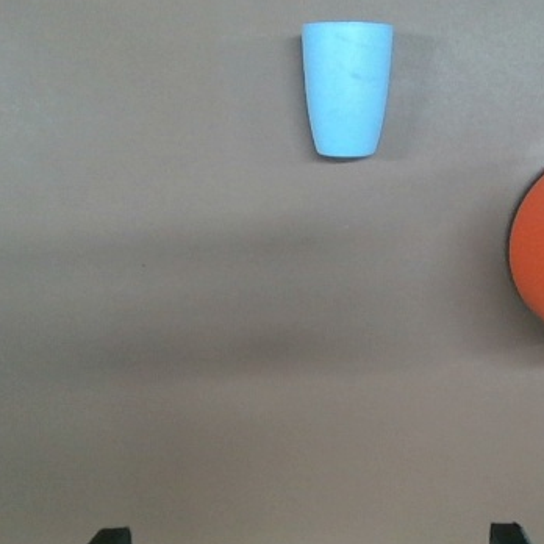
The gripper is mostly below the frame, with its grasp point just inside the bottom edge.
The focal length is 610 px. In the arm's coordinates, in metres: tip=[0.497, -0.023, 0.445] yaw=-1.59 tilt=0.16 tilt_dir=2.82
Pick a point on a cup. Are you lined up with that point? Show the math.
Cup: at (349, 88)
Spot straight below the gripper: (357, 252)
Error right in the image ≈ -0.004 m
Error up in the image ≈ 0.149 m
Image right, in the arm's axes = (cos(yaw), sin(yaw)) = (cos(-1.59), sin(-1.59)) = (-0.019, -1.000)
Image up, in the arm's axes = (-sin(yaw), cos(yaw)) = (1.000, -0.019)
Move = error right × image right + error up × image up = -0.004 × (-0.019, -1.000) + 0.149 × (1.000, -0.019) = (0.149, 0.001) m
Target = tip + move = (0.497, -0.023) + (0.149, 0.001) = (0.646, -0.022) m
Length of the move = √(0.149² + 0.001²) = 0.149 m
Lined up (within 0.02 m)? 0.149 ≥ 0.02, so no
